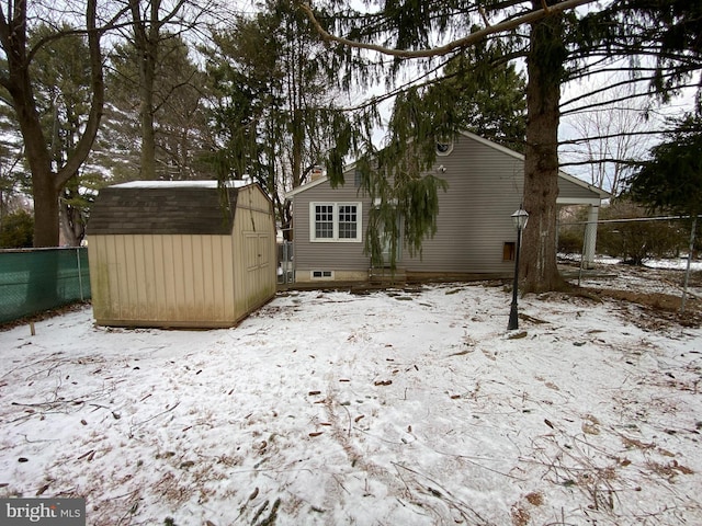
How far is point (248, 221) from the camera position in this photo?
5961mm

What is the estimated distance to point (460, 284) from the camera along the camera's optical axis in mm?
8930

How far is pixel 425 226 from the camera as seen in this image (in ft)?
13.3

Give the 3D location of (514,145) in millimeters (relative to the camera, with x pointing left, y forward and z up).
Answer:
(-7860, 13992, 5652)

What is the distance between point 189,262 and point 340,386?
3618 mm

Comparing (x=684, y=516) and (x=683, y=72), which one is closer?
(x=684, y=516)

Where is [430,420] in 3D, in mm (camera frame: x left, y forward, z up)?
(-721, 2646, -1427)

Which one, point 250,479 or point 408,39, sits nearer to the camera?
point 250,479

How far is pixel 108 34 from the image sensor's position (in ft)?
24.4

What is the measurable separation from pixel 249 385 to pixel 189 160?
1571 cm

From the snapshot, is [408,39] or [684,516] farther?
[408,39]

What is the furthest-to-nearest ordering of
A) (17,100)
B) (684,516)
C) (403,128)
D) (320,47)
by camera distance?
(17,100) → (320,47) → (403,128) → (684,516)

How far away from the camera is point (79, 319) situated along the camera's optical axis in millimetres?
6070

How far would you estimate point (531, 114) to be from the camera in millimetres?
6348

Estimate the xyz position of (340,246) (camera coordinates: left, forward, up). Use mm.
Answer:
(359, 10062, 586)

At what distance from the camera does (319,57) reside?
5051 millimetres

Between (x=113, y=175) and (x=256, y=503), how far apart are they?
19.3 meters

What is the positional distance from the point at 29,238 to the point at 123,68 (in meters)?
9.32

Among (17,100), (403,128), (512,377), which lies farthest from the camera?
(17,100)

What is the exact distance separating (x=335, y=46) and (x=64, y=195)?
61.7 ft

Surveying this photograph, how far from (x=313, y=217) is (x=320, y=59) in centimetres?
531

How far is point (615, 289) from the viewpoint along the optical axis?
7098 mm

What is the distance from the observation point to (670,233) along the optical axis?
10.4m
